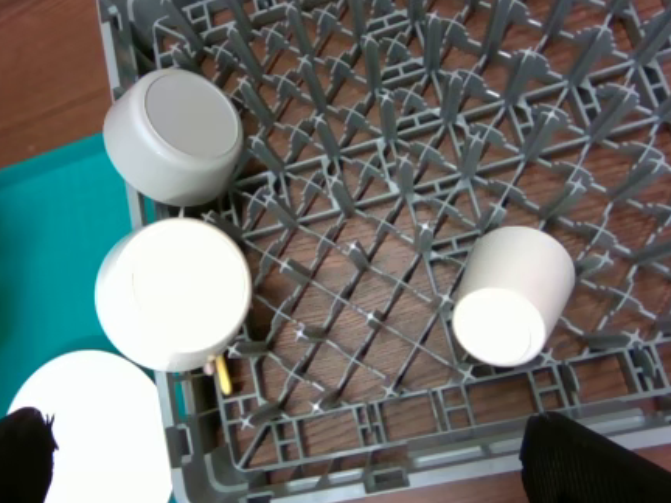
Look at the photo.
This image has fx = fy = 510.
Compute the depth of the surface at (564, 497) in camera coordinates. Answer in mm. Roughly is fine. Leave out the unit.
86

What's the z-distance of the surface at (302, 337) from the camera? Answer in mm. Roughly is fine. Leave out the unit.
361

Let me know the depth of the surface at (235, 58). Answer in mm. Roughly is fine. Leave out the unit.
487

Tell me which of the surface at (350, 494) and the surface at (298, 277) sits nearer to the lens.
surface at (350, 494)

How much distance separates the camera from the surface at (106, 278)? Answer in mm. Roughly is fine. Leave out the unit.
340

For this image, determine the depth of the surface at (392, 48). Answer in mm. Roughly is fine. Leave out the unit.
461

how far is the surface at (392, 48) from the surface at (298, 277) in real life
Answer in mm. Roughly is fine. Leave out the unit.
226

